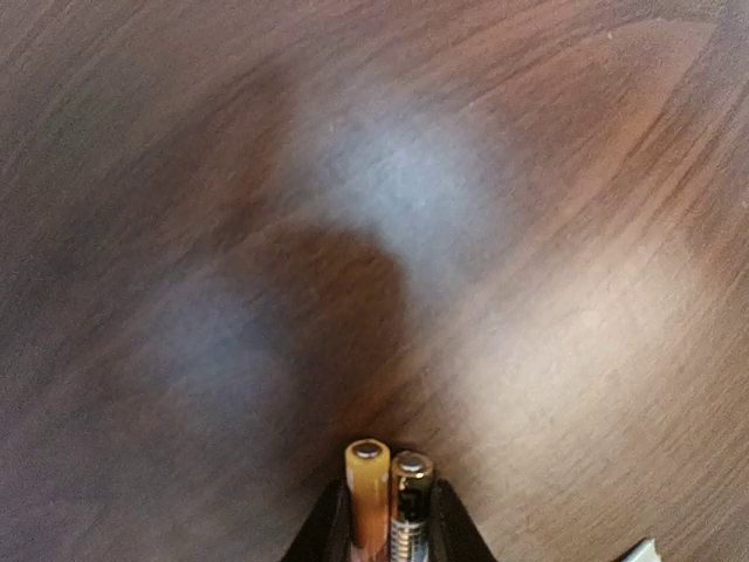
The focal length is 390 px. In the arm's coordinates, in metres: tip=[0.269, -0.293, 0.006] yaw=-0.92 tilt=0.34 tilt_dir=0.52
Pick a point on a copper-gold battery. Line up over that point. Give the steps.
Copper-gold battery: pixel (368, 456)
Spot straight below the gripper: (388, 497)
Offset right in the image ≈ -0.005 m
Offset up in the image ≈ 0.016 m
Image right, in the arm's axes = (cos(yaw), sin(yaw)) = (cos(-0.92), sin(-0.92)) = (0.606, -0.796)
Image up, in the arm's axes = (-sin(yaw), cos(yaw)) = (0.796, 0.606)
Move = offset right × image right + offset up × image up = -0.005 × (0.606, -0.796) + 0.016 × (0.796, 0.606) = (0.010, 0.014) m
Goal = tip + move = (0.269, -0.293) + (0.010, 0.014) = (0.279, -0.279) m
Distance to move = √(0.010² + 0.014²) = 0.017 m
Already lined up (within 0.02 m)? 0.017 < 0.02, so yes
